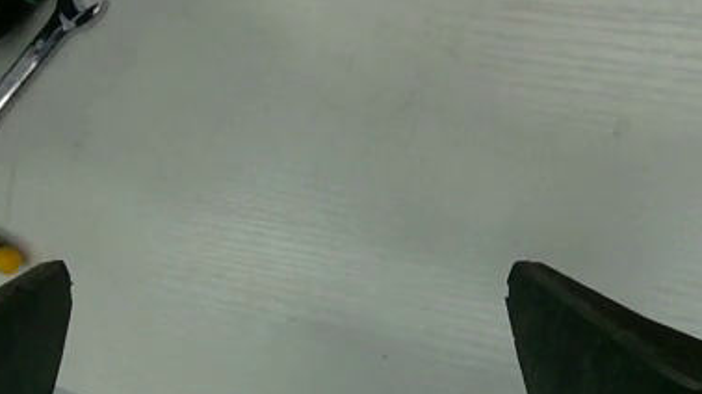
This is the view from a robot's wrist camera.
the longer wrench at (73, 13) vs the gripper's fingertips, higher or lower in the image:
higher
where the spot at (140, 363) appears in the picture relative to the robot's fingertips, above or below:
below
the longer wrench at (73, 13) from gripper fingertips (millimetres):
231
